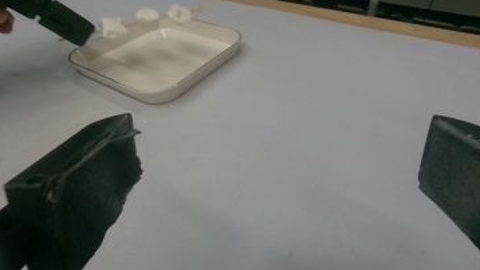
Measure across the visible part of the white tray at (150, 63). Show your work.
Real size ≈ 15.6 cm
Edge pixels: (102, 83), (232, 29)
Size in pixels = √((232 − 102)² + (83 − 29)²) = 141 px
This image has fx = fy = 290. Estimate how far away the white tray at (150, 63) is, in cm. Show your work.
Distance = focal length × real size ÷ size in pixels = 290 × 15.6 ÷ 141 = 32.1 cm
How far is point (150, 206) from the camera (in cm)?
18.4
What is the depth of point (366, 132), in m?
0.230
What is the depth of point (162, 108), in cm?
26.3
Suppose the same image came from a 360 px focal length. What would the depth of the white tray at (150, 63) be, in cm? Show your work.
Distance = focal length × real size ÷ size in pixels = 360 × 15.6 ÷ 141 = 39.8 cm
